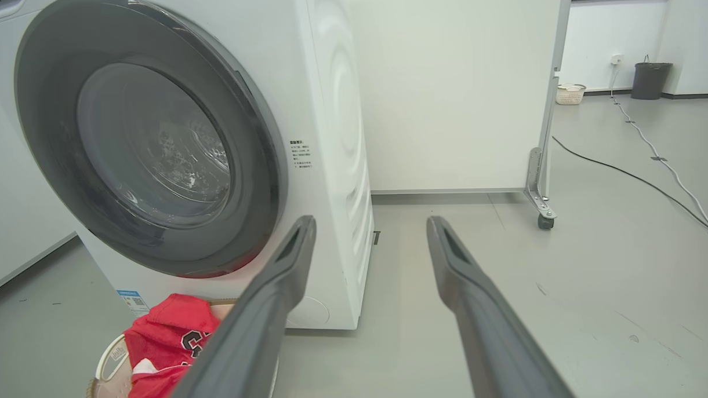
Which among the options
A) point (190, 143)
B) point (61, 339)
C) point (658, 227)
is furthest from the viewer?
point (658, 227)

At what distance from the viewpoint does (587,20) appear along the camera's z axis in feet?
8.25

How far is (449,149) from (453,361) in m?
0.72

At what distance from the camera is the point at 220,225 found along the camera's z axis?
0.53m

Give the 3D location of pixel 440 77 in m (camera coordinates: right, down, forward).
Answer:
(0.278, -0.390, 0.934)

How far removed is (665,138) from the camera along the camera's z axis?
62.34 inches

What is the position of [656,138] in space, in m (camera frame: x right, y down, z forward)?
(1.792, -0.365, 1.603)

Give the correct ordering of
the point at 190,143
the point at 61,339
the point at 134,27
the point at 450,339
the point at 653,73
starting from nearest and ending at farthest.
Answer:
the point at 134,27, the point at 190,143, the point at 450,339, the point at 61,339, the point at 653,73

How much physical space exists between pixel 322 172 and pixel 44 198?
1280mm

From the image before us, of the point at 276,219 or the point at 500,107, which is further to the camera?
the point at 500,107

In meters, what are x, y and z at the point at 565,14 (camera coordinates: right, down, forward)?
(0.593, -0.519, 0.799)

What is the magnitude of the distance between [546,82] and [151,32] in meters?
1.01

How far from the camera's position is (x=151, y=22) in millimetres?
367

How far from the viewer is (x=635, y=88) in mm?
2389

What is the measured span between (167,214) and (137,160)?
118mm

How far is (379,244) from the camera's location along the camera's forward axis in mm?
991

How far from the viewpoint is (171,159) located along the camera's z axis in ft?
1.81

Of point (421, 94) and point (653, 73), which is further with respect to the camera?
point (653, 73)

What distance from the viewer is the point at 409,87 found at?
0.96 m

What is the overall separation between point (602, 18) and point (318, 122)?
133.02 inches

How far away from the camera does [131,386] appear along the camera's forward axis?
50.2cm

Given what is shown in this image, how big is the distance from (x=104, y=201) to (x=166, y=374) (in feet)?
1.17

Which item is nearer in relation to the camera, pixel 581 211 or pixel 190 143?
pixel 190 143
